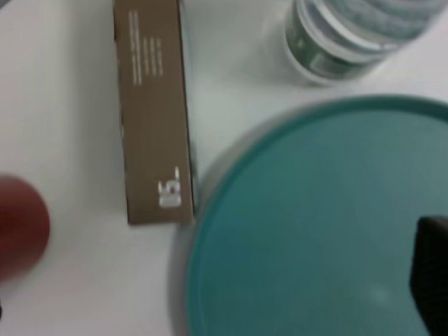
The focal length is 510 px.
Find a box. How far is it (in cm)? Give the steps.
Location: (154, 75)
Edges: (118, 79), (185, 74)
Apparent size = sqrt((185 - 118)^2 + (79 - 74)^2) = 67 px
Real size ≈ 3.3 cm
Distance = focal length * real size / apparent size = 510 * 3.3 / 67 = 25.1 cm
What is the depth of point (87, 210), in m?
0.306
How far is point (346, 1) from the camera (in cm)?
18.7
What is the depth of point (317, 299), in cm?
28.6
